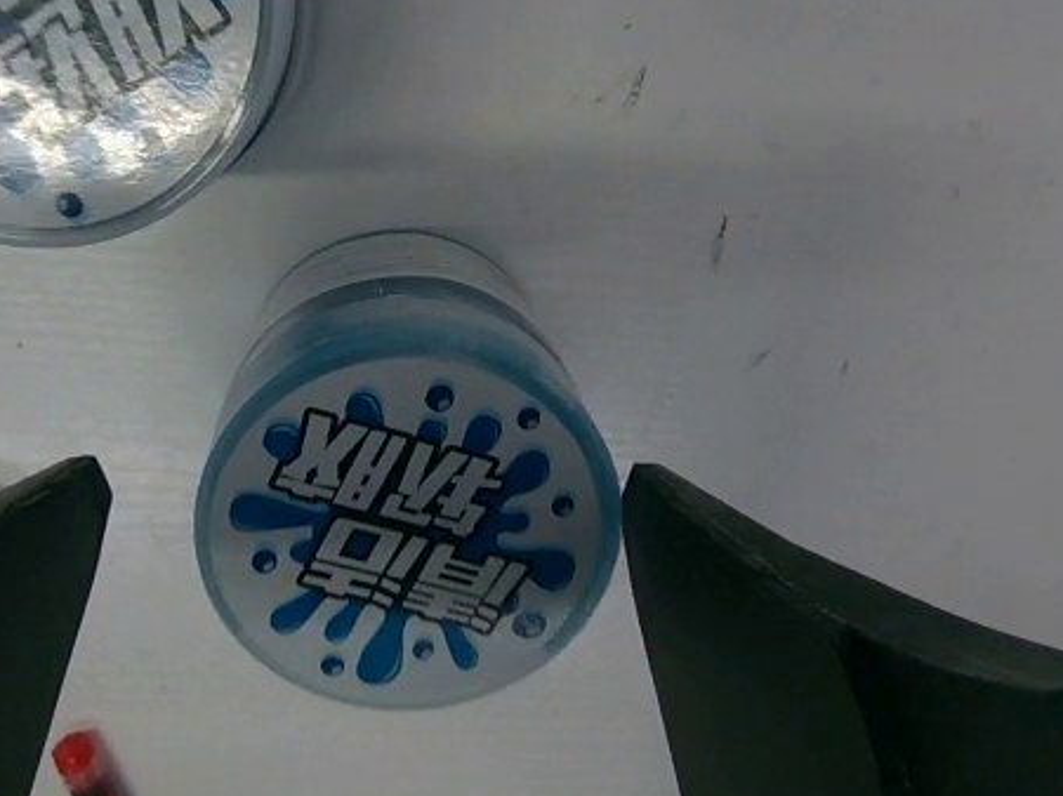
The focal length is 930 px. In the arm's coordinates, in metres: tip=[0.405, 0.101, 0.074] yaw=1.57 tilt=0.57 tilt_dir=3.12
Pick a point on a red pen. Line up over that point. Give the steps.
Red pen: pixel (83, 761)
Going straight down, the gripper lands at: (359, 484)
Offset right in the picture ≈ -0.071 m
Offset up in the picture ≈ -0.099 m
Picture right, in the arm's axes = (cos(yaw), sin(yaw)) = (cos(1.57), sin(1.57)) = (0.001, 1.000)
Picture up, in the arm's axes = (-sin(yaw), cos(yaw)) = (-1.000, 0.001)
Move = offset right × picture right + offset up × picture up = -0.071 × (0.001, 1.000) + (-0.099) × (-1.000, 0.001) = (0.099, -0.071) m
Target = tip + move = (0.405, 0.101) + (0.099, -0.071) = (0.504, 0.030) m
Distance to move = √(0.099² + (-0.071)²) = 0.122 m
Lined up before the move (within 0.02 m)? 0.122 ≥ 0.02, so no
